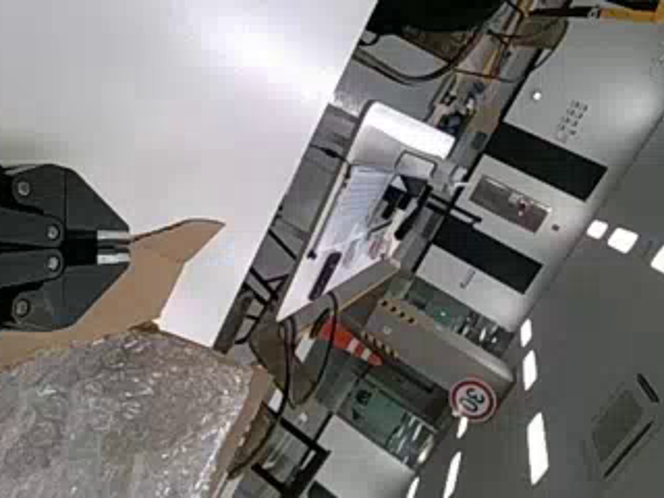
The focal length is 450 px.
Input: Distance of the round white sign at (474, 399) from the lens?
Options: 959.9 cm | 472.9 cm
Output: 472.9 cm
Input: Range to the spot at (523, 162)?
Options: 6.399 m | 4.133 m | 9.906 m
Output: 9.906 m
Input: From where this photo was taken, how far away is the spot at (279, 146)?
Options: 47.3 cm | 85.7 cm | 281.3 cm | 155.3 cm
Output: 47.3 cm
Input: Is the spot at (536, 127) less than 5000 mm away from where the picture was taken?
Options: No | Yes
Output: No
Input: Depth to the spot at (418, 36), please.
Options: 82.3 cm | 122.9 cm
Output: 122.9 cm
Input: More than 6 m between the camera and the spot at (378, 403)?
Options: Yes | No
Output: Yes
